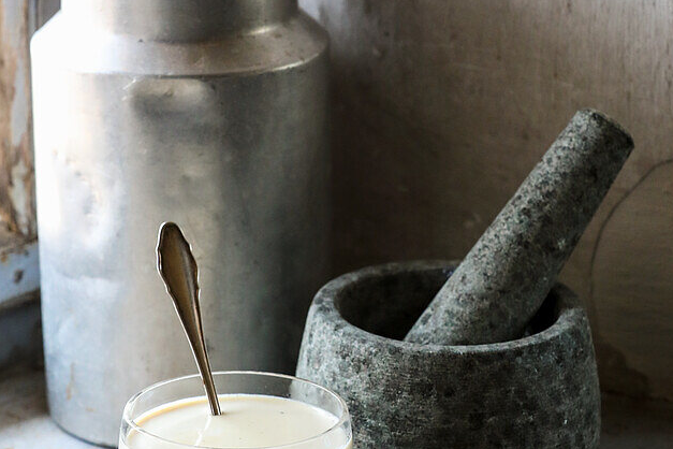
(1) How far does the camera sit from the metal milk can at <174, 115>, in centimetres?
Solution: Approximately 92.1 centimeters.
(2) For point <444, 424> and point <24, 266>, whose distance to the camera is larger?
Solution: The more distant is point <24, 266>.
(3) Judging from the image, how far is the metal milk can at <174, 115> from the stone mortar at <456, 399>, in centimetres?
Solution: About 18.2 centimeters apart.
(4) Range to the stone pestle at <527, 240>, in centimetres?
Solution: Around 89.7 centimeters.
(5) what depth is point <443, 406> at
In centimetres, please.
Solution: Roughly 86.4 centimeters.
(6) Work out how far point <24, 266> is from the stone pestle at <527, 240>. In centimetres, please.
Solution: I get 29.9 centimeters.
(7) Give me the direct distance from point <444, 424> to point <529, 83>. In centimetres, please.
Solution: Around 20.2 centimeters.
